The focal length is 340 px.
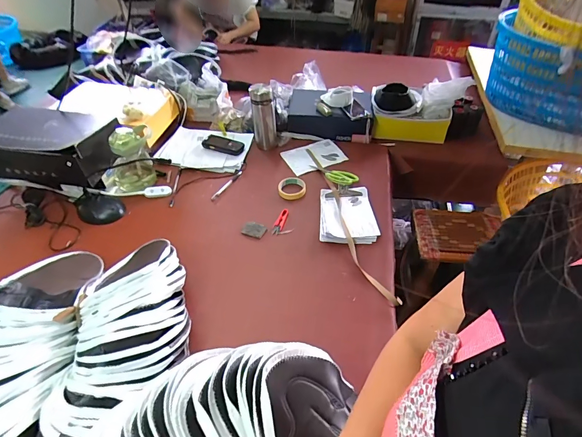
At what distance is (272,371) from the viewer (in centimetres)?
55.3

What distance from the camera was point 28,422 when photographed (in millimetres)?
585

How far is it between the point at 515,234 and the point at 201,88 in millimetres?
1382

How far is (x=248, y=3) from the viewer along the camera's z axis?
2.312m

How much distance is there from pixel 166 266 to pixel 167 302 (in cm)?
7.9

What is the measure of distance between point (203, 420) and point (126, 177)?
84.3 cm

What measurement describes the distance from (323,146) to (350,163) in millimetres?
132

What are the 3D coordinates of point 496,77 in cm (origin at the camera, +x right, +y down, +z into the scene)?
(73.0, -49.8, 114.8)

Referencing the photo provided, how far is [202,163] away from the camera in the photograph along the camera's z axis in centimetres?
116.8

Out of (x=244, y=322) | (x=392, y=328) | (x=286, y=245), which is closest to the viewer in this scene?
(x=392, y=328)

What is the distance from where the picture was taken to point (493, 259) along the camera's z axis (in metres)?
0.242

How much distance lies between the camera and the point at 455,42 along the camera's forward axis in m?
1.964

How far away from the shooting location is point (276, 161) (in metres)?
1.191

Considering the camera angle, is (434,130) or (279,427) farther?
(434,130)

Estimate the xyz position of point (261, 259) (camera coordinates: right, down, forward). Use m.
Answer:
(-0.075, 0.111, 0.933)

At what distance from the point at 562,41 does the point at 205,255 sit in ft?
3.962

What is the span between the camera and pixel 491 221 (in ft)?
3.793

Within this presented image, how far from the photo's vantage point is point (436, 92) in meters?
1.132

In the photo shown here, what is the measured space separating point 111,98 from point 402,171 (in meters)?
1.151

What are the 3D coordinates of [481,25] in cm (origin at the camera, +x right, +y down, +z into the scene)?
(117.9, -118.7, 200.6)

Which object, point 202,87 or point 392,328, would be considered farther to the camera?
point 202,87

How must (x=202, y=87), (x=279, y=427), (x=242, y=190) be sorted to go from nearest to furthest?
(x=279, y=427), (x=242, y=190), (x=202, y=87)

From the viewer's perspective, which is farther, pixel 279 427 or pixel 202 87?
pixel 202 87
